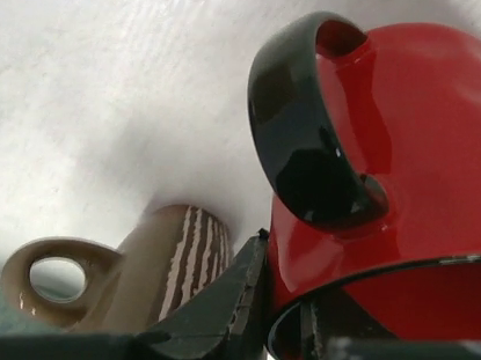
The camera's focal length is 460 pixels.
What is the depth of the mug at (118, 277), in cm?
18.2
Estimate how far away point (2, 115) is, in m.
0.183
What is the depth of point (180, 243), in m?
0.183
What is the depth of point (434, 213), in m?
0.092
